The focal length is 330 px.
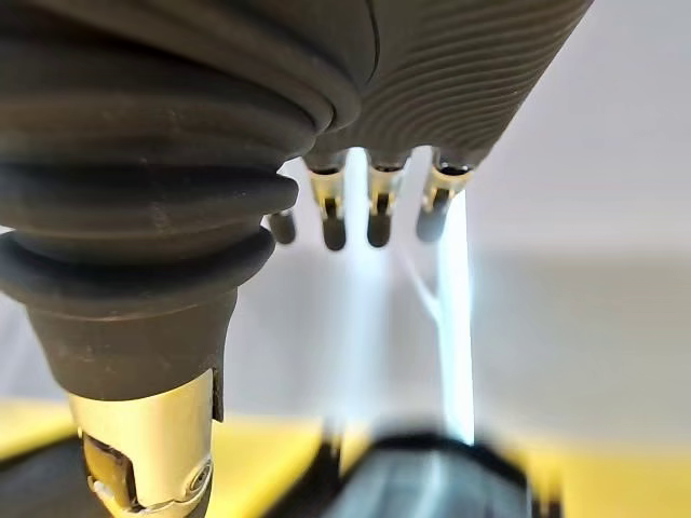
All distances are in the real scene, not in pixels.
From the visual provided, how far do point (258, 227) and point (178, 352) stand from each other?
0.04 m

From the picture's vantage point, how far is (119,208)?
4.6 centimetres

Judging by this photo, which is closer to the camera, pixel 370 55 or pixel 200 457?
pixel 370 55

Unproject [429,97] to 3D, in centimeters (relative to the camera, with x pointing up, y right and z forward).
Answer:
(4.0, 2.1, 7.5)

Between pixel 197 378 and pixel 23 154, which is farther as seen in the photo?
pixel 197 378

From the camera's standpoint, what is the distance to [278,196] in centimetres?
6.9

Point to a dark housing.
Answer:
[432,479]

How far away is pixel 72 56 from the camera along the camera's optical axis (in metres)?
0.04

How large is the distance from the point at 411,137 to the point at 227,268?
62mm

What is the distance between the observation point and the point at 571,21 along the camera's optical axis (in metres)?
0.06

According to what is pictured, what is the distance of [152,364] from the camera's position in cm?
7.4

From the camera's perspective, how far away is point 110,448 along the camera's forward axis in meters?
0.08

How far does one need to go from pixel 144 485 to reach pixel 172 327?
5.2 centimetres

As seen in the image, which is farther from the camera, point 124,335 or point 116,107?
point 124,335

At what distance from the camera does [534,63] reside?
0.07 metres

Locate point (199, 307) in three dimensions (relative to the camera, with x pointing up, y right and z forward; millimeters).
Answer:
(-8, -30, 71)

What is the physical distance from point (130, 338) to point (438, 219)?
0.413 feet

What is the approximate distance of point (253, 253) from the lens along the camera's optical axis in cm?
7.5
